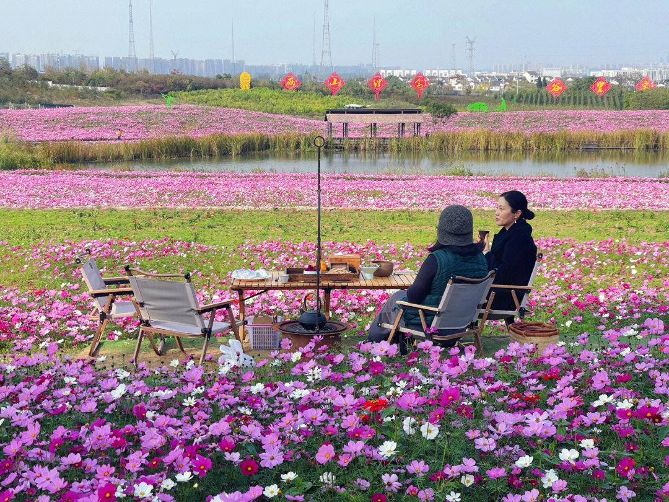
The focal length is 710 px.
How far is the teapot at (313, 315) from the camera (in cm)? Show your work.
Edges: (311, 292), (311, 330)
True span ≈ 29.7 cm
Span in pixels = 330 - 292 = 38 px
Depth = focal length * true span / span in pixels = 710 * 29.7 / 38 = 554.9 cm
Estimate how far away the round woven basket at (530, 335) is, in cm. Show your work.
Edges: (509, 325), (556, 343)
True span ≈ 37.3 cm
Span in pixels = sqrt((556 - 509)^2 + (343 - 325)^2) = 50 px
Depth = focal length * true span / span in pixels = 710 * 37.3 / 50 = 529.7 cm
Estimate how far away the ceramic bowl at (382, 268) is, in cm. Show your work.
Edges: (372, 262), (393, 262)
True span ≈ 18.6 cm
Span in pixels = 393 - 372 = 21 px
Depth = focal length * true span / span in pixels = 710 * 18.6 / 21 = 628.9 cm
